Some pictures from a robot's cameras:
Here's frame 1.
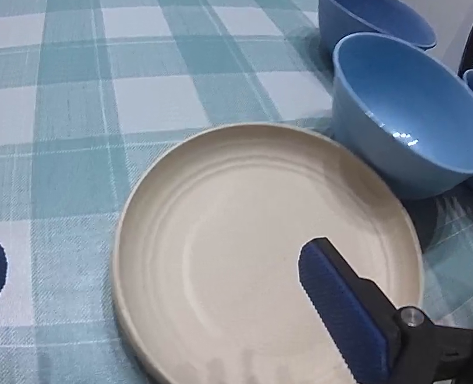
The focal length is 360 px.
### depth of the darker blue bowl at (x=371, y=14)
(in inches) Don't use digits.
Seventeen inches

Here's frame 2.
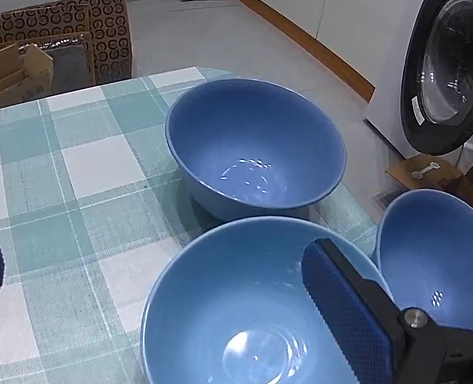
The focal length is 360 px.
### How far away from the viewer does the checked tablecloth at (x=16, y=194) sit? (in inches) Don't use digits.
Thirteen inches

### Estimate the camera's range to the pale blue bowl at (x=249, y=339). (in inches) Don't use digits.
Eleven inches

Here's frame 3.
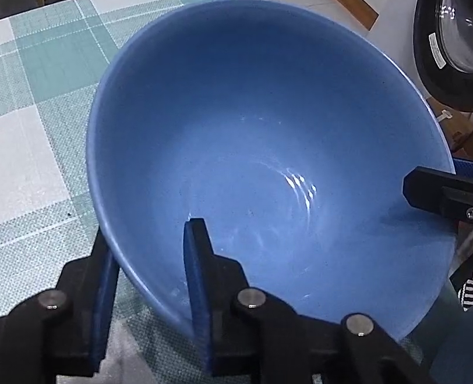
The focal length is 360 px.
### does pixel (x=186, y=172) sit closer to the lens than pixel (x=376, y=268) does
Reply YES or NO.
NO

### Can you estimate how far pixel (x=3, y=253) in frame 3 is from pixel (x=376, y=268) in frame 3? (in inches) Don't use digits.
Eight inches

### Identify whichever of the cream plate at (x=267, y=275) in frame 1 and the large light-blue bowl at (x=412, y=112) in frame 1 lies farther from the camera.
The large light-blue bowl

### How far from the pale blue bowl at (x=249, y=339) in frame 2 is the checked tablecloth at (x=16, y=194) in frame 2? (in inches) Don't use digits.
Eleven inches

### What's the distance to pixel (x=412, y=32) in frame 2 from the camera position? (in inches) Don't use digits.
Thirty-seven inches

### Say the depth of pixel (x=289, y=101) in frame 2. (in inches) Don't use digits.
Fifteen inches

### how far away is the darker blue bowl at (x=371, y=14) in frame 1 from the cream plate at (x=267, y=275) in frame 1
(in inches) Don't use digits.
Sixteen inches

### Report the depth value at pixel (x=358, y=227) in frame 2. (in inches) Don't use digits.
Fifteen inches

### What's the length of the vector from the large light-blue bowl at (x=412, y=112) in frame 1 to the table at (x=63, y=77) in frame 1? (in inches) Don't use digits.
Fourteen inches

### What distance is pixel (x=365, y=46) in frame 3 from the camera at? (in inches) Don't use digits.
Seven inches

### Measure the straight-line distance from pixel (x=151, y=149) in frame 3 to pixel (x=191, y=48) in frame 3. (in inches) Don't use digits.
Two inches

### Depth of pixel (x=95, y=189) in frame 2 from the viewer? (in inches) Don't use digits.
Fourteen inches

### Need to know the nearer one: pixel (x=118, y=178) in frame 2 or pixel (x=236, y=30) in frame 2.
Pixel (x=118, y=178) in frame 2

